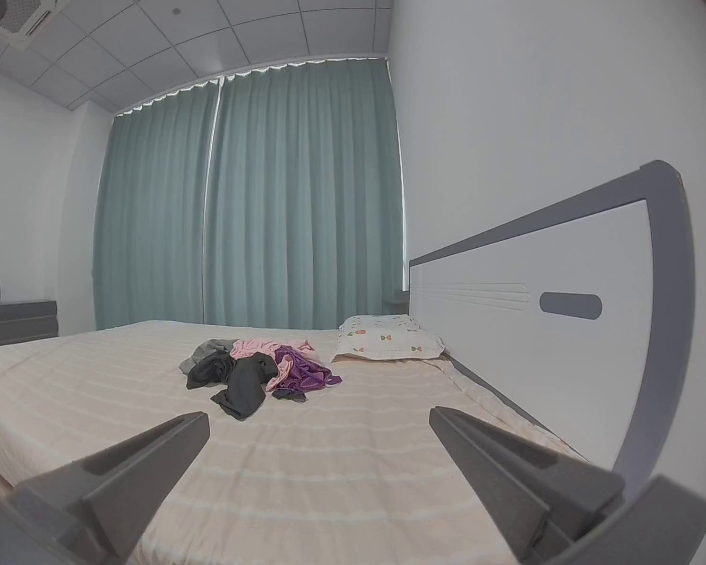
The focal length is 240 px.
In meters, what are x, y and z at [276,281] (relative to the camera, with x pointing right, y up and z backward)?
(-0.617, 0.013, -1.921)

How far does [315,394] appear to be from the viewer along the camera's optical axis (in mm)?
623

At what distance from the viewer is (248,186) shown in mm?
1905

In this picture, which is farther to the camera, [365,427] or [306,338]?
[306,338]

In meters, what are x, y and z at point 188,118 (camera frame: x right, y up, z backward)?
(-1.611, 1.721, -1.881)

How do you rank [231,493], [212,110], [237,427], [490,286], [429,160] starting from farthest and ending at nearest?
[212,110] > [429,160] > [490,286] > [237,427] > [231,493]

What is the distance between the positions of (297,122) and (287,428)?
228.4cm

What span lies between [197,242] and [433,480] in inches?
89.96

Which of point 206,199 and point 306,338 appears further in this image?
point 206,199

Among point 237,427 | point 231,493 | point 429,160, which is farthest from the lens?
point 429,160

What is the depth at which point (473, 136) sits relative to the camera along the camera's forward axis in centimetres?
70.8

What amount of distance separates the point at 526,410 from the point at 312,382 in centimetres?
55.0

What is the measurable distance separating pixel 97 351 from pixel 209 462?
0.949 m

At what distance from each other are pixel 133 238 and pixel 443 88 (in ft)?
9.371

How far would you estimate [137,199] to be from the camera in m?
1.884

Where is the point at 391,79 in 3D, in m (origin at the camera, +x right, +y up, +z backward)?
(0.418, 1.883, -1.924)

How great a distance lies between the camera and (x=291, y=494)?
26.8 centimetres

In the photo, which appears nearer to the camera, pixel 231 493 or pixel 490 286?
pixel 231 493

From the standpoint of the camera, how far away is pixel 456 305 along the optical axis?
89.7cm

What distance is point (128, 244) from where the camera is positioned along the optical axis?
1.891 metres

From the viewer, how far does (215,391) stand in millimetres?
566

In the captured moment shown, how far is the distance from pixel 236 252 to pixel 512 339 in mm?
1969

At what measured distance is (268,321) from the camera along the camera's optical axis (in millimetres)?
1921
